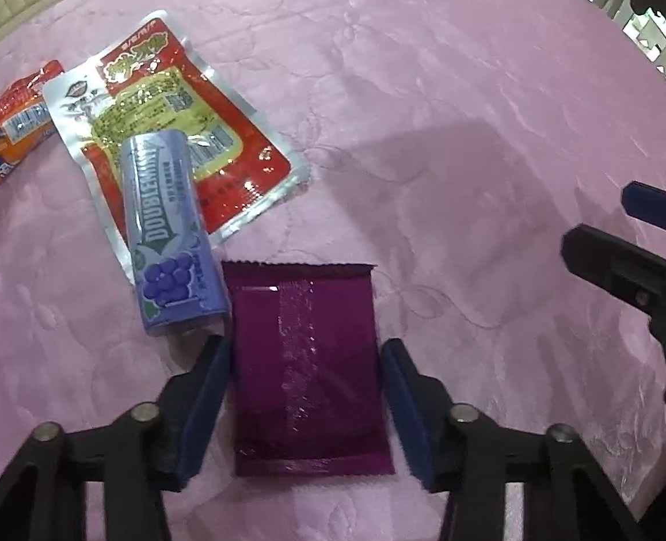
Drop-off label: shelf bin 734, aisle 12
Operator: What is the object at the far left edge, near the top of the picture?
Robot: It is a small orange packet with a barcode on it, partly cut off by the edge.
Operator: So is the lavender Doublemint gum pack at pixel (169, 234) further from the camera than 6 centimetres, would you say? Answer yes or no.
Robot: Yes.
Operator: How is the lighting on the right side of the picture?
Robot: It is uneven, with a soft dark shadow falling across the cloth.
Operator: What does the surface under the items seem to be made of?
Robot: Quilted fabric
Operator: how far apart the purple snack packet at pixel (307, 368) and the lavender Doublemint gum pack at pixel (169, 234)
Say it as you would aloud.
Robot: Six centimetres.
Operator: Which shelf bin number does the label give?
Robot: Shelf bin 734
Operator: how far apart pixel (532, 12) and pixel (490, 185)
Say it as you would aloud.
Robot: Twenty-four centimetres.
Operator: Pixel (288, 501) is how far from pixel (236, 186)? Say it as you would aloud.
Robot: Thirteen centimetres.
